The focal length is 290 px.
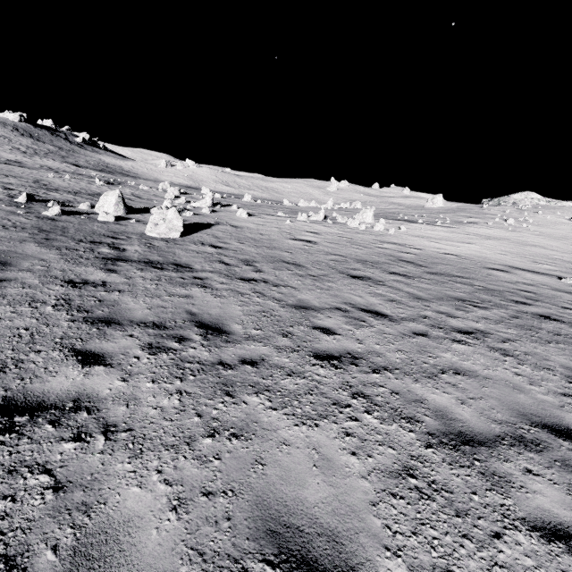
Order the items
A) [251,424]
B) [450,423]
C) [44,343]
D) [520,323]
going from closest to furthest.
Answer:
1. [251,424]
2. [450,423]
3. [44,343]
4. [520,323]

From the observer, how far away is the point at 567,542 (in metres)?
2.66

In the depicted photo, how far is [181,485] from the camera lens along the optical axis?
2.63m

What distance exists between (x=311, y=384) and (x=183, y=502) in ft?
7.34

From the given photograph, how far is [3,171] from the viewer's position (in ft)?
87.7

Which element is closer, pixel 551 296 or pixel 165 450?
pixel 165 450

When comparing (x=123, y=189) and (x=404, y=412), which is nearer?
(x=404, y=412)

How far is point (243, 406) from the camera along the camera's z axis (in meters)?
3.69

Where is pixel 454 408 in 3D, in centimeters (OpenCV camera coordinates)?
(249, 182, 423)

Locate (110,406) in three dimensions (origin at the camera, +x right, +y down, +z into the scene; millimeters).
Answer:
(-2065, 1414, 3363)

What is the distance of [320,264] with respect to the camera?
11422 millimetres

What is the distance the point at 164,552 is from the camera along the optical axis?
7.06ft

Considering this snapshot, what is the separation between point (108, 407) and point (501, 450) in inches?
191

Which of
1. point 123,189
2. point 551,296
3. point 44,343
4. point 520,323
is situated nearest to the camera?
point 44,343

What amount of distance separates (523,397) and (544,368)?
169cm

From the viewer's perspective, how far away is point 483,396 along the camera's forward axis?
4621mm

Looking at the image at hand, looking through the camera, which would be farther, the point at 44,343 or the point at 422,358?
the point at 422,358

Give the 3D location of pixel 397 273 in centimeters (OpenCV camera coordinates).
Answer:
(451, -52, 1159)

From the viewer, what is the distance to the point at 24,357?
3.93 m

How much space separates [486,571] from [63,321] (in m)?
6.30

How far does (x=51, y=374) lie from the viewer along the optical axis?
3709mm

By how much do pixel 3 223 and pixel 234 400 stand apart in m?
12.2

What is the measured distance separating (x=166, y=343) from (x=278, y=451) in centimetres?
265
